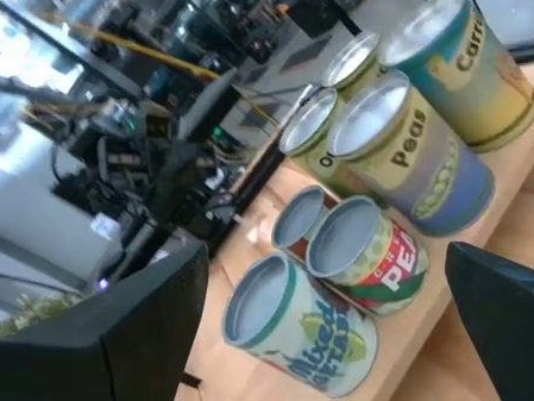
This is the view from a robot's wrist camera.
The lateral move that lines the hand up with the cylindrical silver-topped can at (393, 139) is 4.6 centimetres to the right.
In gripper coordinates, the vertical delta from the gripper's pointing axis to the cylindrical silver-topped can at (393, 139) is 0.3 centimetres up.
